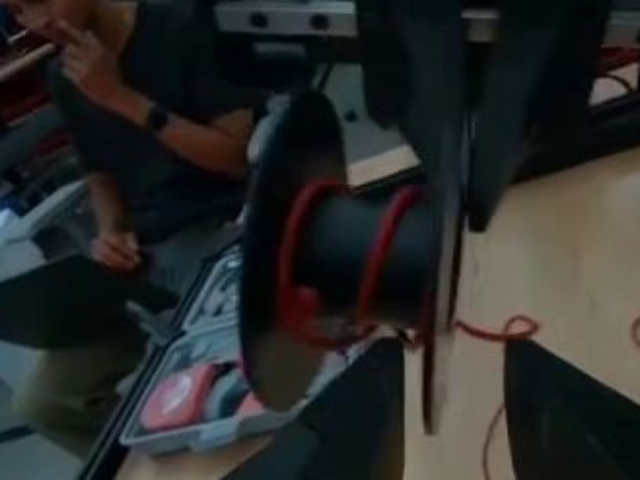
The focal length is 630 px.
**Question:** Can you see whether the spot at <602, 35> or the spot at <226, 30> is farther from the camera?
**Answer:** The spot at <226, 30>

**Question:** How far is it from the spot at <602, 35> over to the spot at <465, 140>?
**Answer:** 5.4 cm

**Question:** what is distance of the spot at <39, 80> to the camera
**Answer:** 369.2 cm

**Question:** Which one is more distant from the lens: the spot at <465, 140> or the spot at <57, 418>?
**Answer:** The spot at <57, 418>

**Question:** Distance of the spot at <98, 387> from the lens?
**Answer:** 127.4 cm

**Question:** Where along the depth axis is the spot at <123, 444>, counting from the camera?
**Answer:** 53.5 cm

